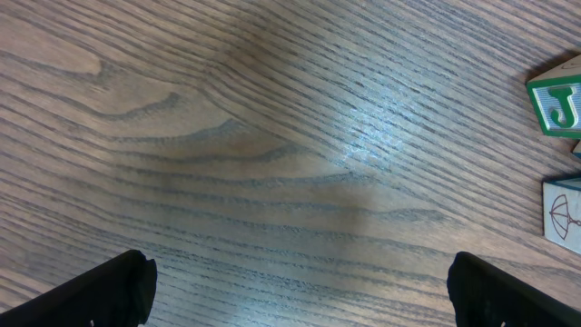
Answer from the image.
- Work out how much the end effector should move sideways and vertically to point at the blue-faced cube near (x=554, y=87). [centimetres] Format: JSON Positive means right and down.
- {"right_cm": 11.4, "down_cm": -4.6}
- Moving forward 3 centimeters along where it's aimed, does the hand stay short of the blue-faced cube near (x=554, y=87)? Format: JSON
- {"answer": true}
